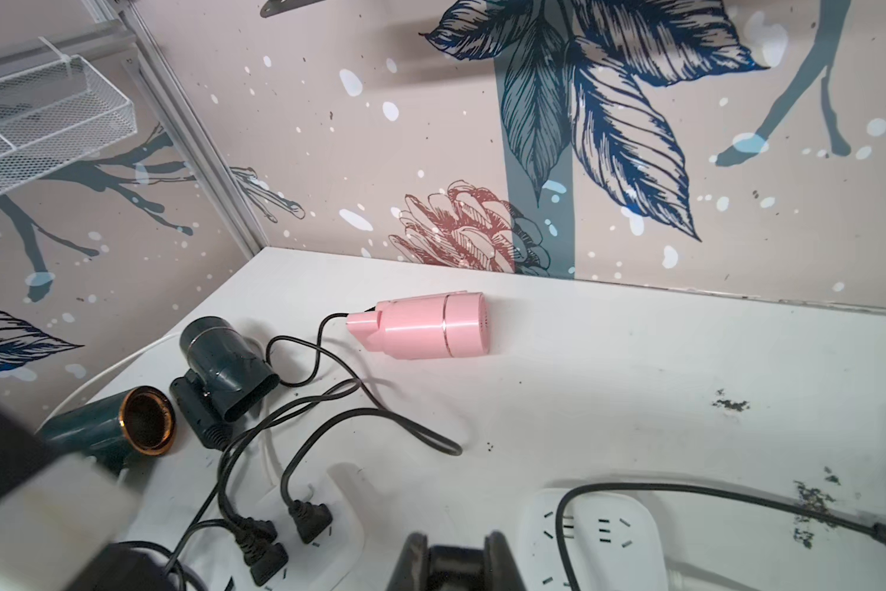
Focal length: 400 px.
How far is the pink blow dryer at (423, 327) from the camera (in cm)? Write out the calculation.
Actual size ≈ 15.8 cm
Endpoints: (352, 333), (487, 322)
Size in the image = √((487 - 352)² + (333 - 322)²) = 135 px
Distance = focal length × actual size / size in the image = 400 × 15.8 / 135 = 46.8 cm
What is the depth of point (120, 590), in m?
0.143
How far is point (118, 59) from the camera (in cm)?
56.7
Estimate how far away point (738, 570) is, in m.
0.278
